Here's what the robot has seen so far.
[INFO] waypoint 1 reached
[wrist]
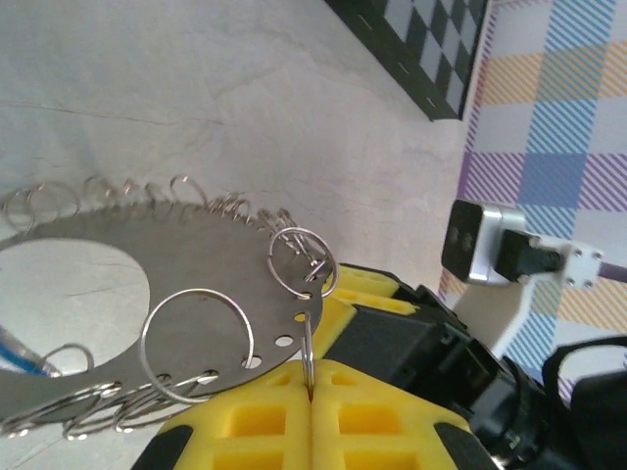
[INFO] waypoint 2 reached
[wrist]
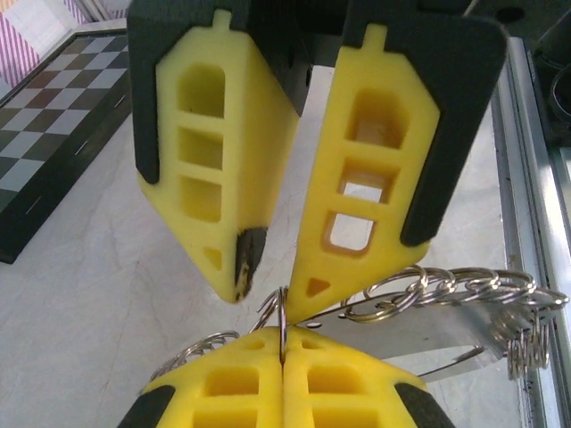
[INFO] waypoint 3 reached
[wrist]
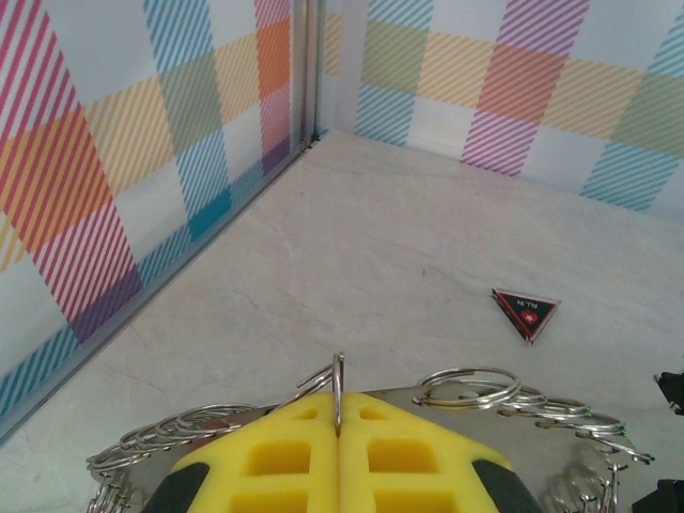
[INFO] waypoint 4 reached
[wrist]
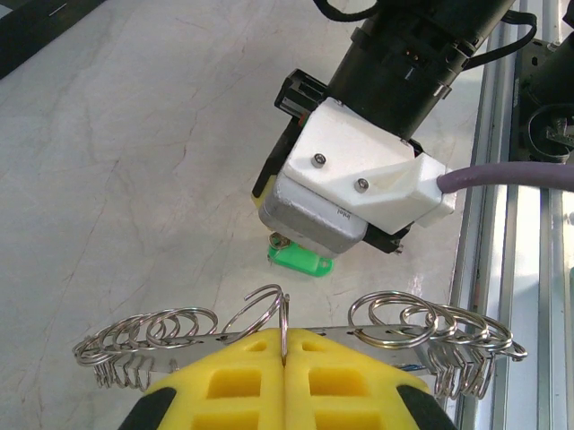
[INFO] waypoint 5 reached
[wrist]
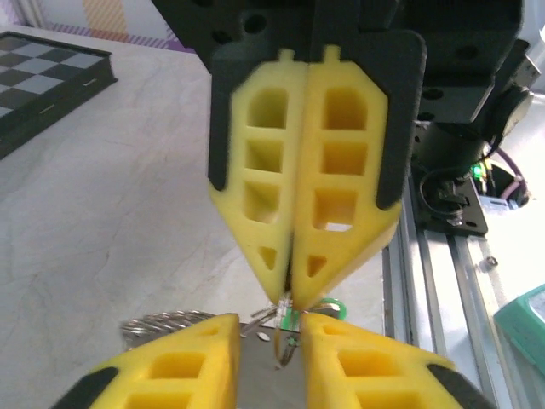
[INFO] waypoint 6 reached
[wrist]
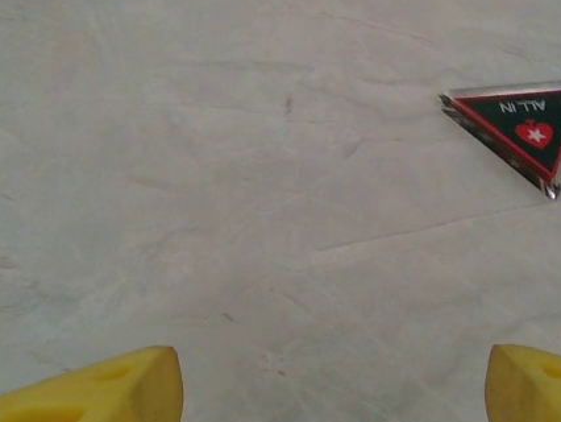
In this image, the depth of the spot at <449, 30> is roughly 27 cm.
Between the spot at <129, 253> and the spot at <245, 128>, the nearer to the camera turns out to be the spot at <129, 253>.
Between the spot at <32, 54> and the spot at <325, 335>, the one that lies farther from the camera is the spot at <32, 54>.
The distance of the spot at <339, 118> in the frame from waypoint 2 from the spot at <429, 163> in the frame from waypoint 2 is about 2 cm.
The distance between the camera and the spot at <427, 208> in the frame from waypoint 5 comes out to 34 cm.
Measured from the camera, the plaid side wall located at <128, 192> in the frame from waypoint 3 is 40 cm away.
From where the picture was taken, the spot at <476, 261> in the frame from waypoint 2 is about 23 cm away.
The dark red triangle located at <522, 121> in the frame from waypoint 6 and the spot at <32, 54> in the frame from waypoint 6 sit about 27 cm from each other.
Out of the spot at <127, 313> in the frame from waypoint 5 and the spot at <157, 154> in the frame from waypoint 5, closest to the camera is the spot at <127, 313> in the frame from waypoint 5.
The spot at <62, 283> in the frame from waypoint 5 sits 26 cm from the camera.
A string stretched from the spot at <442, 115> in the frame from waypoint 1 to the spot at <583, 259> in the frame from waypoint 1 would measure 36 cm.
